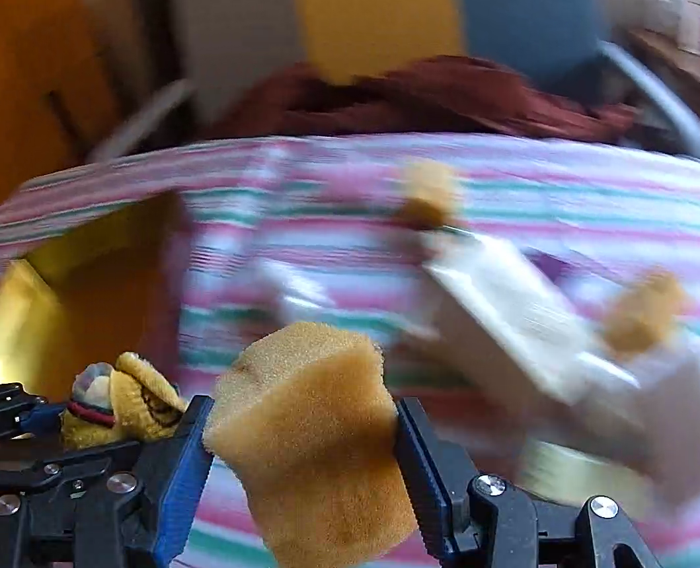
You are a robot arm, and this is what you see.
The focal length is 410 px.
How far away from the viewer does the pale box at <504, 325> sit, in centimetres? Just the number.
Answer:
20.2
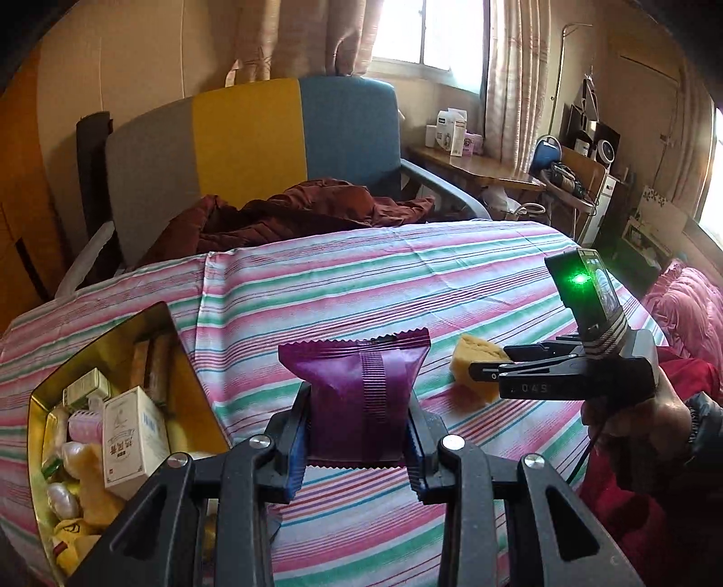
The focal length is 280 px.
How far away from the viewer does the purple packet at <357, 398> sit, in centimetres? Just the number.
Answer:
9.0
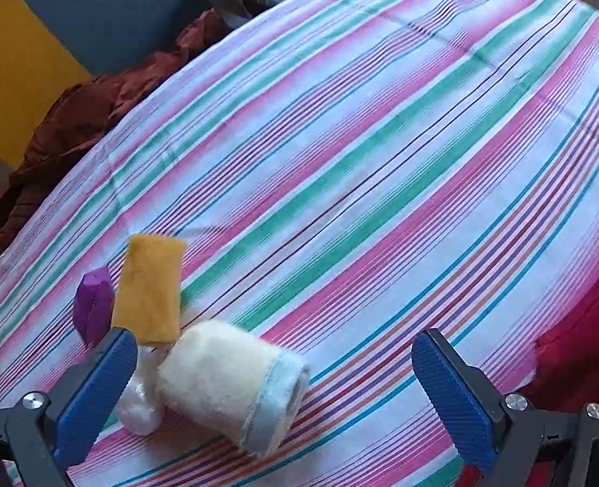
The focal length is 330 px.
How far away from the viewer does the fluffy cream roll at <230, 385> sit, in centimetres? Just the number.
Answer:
13.5
